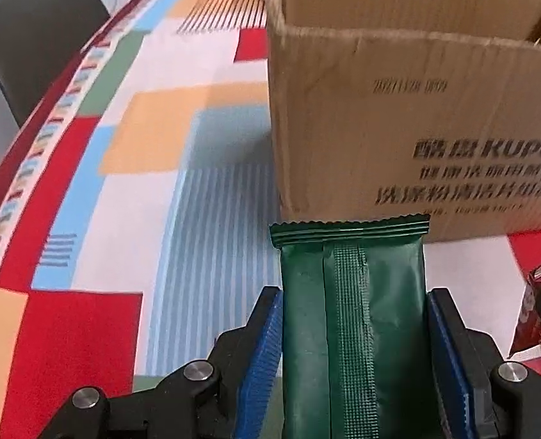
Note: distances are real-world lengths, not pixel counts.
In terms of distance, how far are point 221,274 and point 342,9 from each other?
20.6 centimetres

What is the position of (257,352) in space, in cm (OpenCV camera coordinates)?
(-0.4, 3.3, 9.4)

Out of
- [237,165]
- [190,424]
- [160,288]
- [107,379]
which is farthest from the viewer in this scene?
[237,165]

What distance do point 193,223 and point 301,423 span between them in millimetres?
196

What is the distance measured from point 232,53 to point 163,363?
36.3 cm

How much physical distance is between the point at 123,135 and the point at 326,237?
29.4cm

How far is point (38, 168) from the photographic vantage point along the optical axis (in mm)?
337

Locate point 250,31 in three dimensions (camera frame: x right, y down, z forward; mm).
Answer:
(-35, -247, 483)

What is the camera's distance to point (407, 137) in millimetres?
174

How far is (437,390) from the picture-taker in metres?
0.099

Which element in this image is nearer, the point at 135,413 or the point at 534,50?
the point at 135,413

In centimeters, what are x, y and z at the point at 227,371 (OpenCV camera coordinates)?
(-1.1, 3.5, 8.7)

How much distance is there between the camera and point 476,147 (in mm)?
178

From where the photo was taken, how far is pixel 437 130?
17.1 centimetres

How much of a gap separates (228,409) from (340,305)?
52mm

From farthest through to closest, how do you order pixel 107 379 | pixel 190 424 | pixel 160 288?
pixel 160 288 → pixel 107 379 → pixel 190 424

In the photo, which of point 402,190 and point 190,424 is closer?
point 190,424

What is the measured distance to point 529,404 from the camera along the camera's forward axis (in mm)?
59

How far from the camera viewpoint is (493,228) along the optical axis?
236mm

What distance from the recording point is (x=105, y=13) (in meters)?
0.829

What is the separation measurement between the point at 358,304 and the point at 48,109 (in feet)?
1.451

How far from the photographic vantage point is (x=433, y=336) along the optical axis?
10.2 centimetres

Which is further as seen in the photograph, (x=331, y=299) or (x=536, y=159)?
(x=536, y=159)
